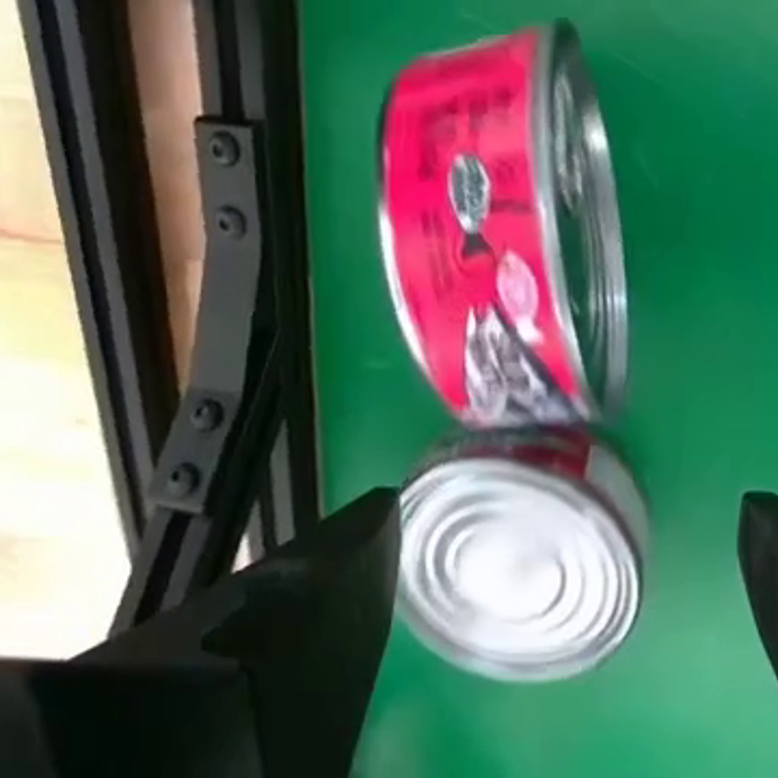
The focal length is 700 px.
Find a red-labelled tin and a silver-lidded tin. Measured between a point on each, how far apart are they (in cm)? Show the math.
Red-labelled tin: at (500, 219), depth: about 11.9 cm
Silver-lidded tin: at (524, 506), depth: about 20.6 cm
Offset in the image plane: about 6.3 cm
Depth offset = 20.6 - 11.9 = 8.7 cm
Total distance = sqrt(offset in the image plane^2 + depth offset^2) = sqrt(6.3^2 + 8.7^2) = 10.7 cm
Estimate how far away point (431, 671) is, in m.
0.295
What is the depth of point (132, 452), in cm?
25.9
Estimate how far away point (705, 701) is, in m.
0.262
